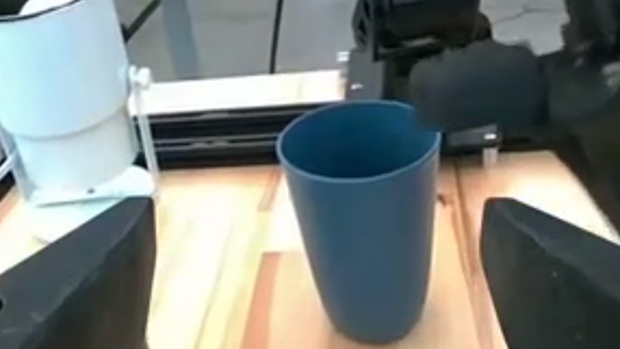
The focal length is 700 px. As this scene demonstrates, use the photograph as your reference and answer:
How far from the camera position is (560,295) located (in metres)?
0.087

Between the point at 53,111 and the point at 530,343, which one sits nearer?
the point at 530,343

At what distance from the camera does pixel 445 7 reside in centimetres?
51.3

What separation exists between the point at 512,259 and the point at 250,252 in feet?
1.359

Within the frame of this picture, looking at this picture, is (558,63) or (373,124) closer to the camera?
(558,63)

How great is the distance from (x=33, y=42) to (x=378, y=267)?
262 mm

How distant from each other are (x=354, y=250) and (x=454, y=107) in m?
0.134

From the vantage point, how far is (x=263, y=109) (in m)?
0.646

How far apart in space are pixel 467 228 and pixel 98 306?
0.440 metres

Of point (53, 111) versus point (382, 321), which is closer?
point (382, 321)

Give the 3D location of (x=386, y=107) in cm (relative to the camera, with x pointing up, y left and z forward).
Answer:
(3.9, -4.3, 40.1)

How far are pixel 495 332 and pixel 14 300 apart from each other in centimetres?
38.1

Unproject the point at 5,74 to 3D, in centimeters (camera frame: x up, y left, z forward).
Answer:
(6.8, 20.8, 46.0)

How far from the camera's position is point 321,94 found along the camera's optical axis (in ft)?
2.281

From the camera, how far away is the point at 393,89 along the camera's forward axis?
1.849ft

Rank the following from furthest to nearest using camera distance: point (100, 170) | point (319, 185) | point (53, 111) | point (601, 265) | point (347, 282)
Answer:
point (100, 170), point (53, 111), point (347, 282), point (319, 185), point (601, 265)

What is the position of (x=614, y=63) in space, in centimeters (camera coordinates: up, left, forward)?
(4.1, -11.2, 26.5)

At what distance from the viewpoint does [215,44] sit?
304.7 cm

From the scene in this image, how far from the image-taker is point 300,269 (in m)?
0.483

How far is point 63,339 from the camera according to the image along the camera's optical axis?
0.071 metres

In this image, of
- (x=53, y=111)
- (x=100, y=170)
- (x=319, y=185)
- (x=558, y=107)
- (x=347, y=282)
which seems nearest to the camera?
(x=558, y=107)

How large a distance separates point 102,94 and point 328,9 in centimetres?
294.2

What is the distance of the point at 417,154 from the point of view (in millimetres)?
398
